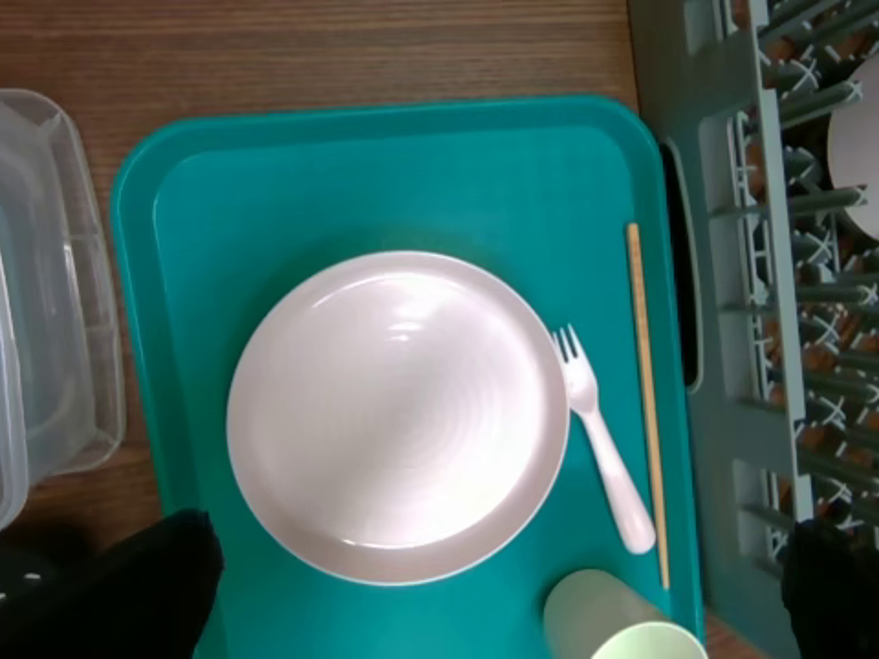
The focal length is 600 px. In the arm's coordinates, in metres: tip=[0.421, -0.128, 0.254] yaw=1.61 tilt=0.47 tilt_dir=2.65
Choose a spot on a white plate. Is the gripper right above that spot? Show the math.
White plate: at (401, 414)
Going straight down, the gripper lands at: (392, 366)
Error right in the image: about 0.006 m
Error up in the image: about -0.028 m
Image right, in the arm's axes = (cos(yaw), sin(yaw)) = (cos(1.61), sin(1.61)) = (-0.039, 0.999)
Image up, in the arm's axes = (-sin(yaw), cos(yaw)) = (-0.999, -0.039)
Move = error right * image right + error up * image up = 0.006 * (-0.039, 0.999) + (-0.028) * (-0.999, -0.039) = (0.028, 0.007) m
Goal = tip + move = (0.421, -0.128) + (0.028, 0.007) = (0.449, -0.121) m
Length of the move = sqrt(0.028^2 + 0.007^2) = 0.029 m
Lined up (within 0.02 m)? 0.029 >= 0.02, so no
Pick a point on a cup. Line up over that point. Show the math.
Cup: at (605, 625)
Going straight down, the gripper lands at: (392, 366)
Error right in the image: about 0.104 m
Error up in the image: about -0.130 m
Image right, in the arm's axes = (cos(yaw), sin(yaw)) = (cos(1.61), sin(1.61)) = (-0.039, 0.999)
Image up, in the arm's axes = (-sin(yaw), cos(yaw)) = (-0.999, -0.039)
Move = error right * image right + error up * image up = 0.104 * (-0.039, 0.999) + (-0.130) * (-0.999, -0.039) = (0.126, 0.109) m
Goal = tip + move = (0.421, -0.128) + (0.126, 0.109) = (0.547, -0.019) m
Length of the move = sqrt(0.126^2 + 0.109^2) = 0.167 m
Lined up before moving (within 0.02 m)? 0.167 >= 0.02, so no
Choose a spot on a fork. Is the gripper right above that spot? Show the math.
Fork: at (625, 502)
Going straight down, the gripper lands at: (392, 366)
Error right in the image: about 0.144 m
Error up in the image: about -0.089 m
Image right, in the arm's axes = (cos(yaw), sin(yaw)) = (cos(1.61), sin(1.61)) = (-0.039, 0.999)
Image up, in the arm's axes = (-sin(yaw), cos(yaw)) = (-0.999, -0.039)
Move = error right * image right + error up * image up = 0.144 * (-0.039, 0.999) + (-0.089) * (-0.999, -0.039) = (0.083, 0.147) m
Goal = tip + move = (0.421, -0.128) + (0.083, 0.147) = (0.504, 0.019) m
Length of the move = sqrt(0.083^2 + 0.147^2) = 0.169 m
Lined up (within 0.02 m)? 0.169 >= 0.02, so no
